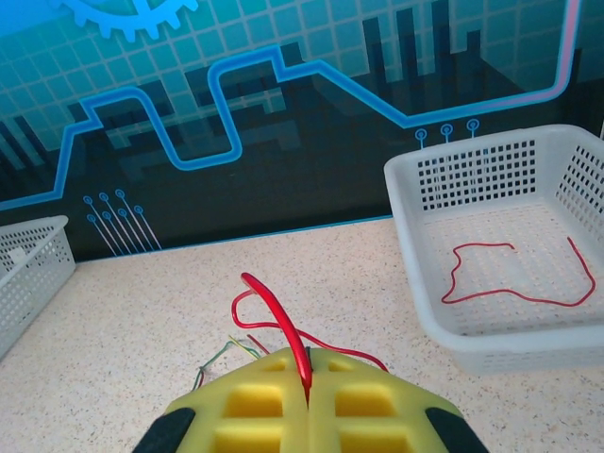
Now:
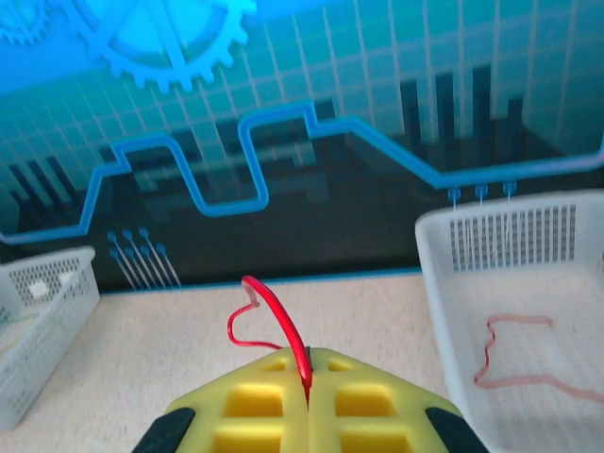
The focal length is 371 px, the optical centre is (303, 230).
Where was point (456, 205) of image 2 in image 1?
[423, 145]
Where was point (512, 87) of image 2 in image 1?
[470, 19]
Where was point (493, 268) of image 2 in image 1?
[460, 205]
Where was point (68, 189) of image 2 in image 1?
[39, 150]
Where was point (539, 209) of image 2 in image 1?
[501, 145]
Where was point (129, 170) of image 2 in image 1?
[101, 126]
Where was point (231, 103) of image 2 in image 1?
[198, 49]
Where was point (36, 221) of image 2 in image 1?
[8, 187]
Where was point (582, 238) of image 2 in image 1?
[542, 170]
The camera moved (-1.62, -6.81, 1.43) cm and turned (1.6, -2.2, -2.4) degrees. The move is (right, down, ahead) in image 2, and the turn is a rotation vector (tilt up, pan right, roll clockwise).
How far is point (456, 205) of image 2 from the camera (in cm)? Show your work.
In image 1: (423, 145)
Lens distortion: small
With the camera's turn undone = (423, 145) rotated by (-1.6, 2.2, 2.4) degrees = (441, 160)
Disparity in y = 160 - 205 = -45 px
Pixels from centre = 160 - 230 = -70 px
Depth = (focal length * move down - pixels from centre * move ahead) / disparity = (371 * (-6.81) - (-70) * 1.43) / (-45) = (-2526.51 - (-100.1)) / (-45) = -2426.41 / (-45) = 53.9 cm
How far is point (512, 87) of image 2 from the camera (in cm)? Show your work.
In image 1: (470, 19)
Lens distortion: small
With the camera's turn undone = (470, 19) rotated by (-1.6, 2.2, 2.4) degrees = (493, 36)
Disparity in y = 36 - 87 = -51 px
Pixels from centre = 36 - 230 = -194 px
Depth = (focal length * move down - pixels from centre * move ahead) / disparity = (371 * (-6.81) - (-194) * 1.43) / (-51) = (-2526.51 - (-277.42)) / (-51) = -2249.09 / (-51) = 44.1 cm
